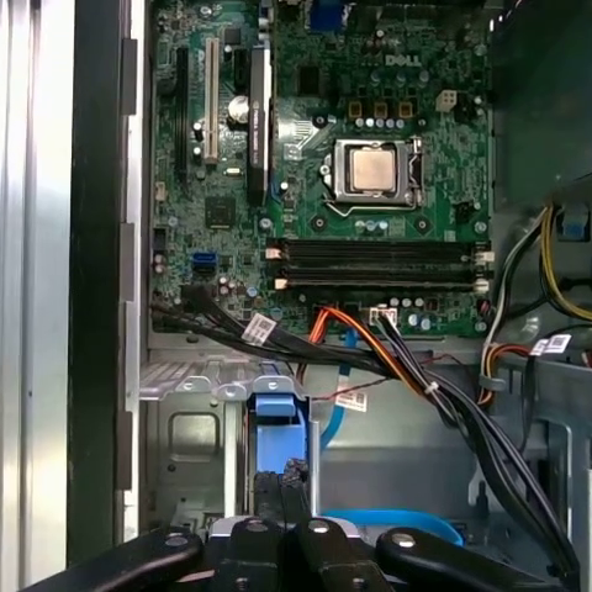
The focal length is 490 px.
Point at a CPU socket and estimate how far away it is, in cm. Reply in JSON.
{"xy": [368, 173], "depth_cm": 34.7}
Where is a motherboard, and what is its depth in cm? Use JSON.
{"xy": [321, 128], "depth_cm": 35.2}
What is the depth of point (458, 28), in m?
0.354
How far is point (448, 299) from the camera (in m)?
0.353
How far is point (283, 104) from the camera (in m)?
0.352
